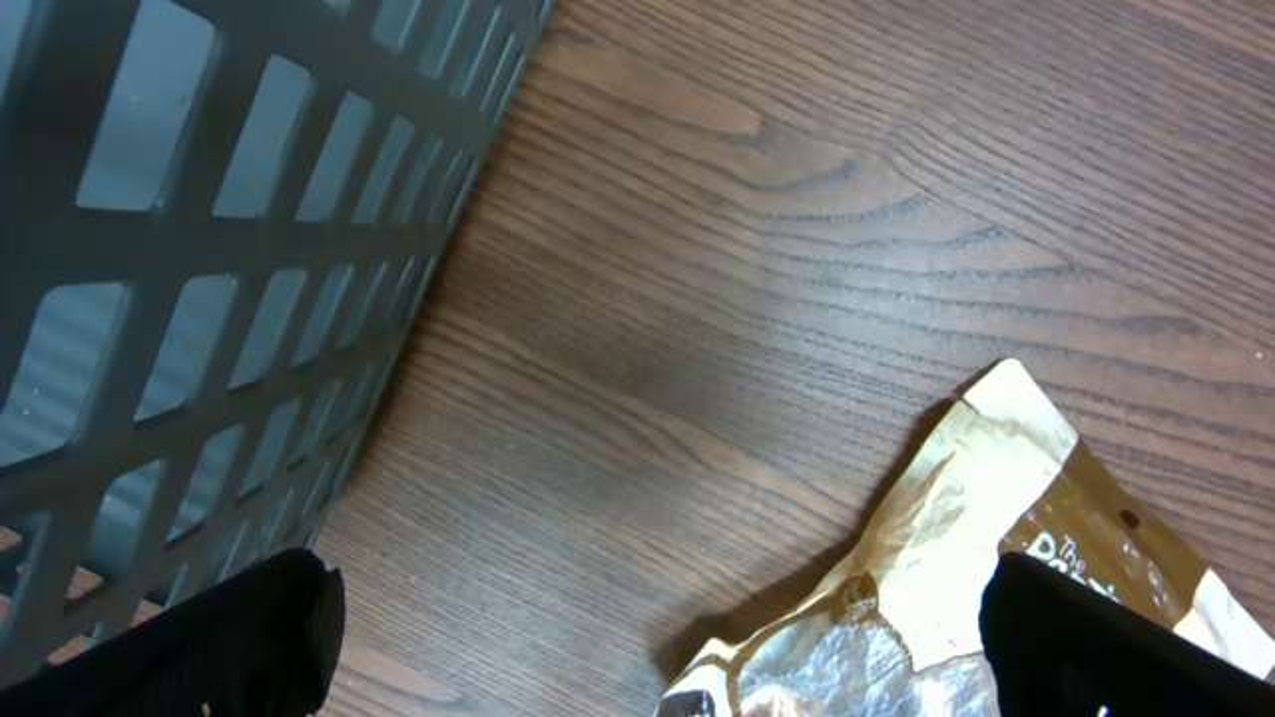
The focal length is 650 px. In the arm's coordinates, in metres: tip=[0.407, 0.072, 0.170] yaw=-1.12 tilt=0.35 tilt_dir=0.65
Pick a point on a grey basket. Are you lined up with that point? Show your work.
Grey basket: pixel (246, 138)
Where the gripper would land: (667, 392)
Error right in the image ≈ -0.058 m
Error up in the image ≈ 0.066 m
Image right, in the arm's axes = (cos(yaw), sin(yaw)) = (cos(-1.12), sin(-1.12)) = (0.436, -0.900)
Image up, in the arm's axes = (-sin(yaw), cos(yaw)) = (0.900, 0.436)
Move = error right × image right + error up × image up = -0.058 × (0.436, -0.900) + 0.066 × (0.900, 0.436) = (0.034, 0.081) m
Goal = tip + move = (0.407, 0.072) + (0.034, 0.081) = (0.441, 0.153) m
Length of the move = √(0.034² + 0.081²) = 0.088 m
Lined up (within 0.02 m)? 0.088 ≥ 0.02, so no
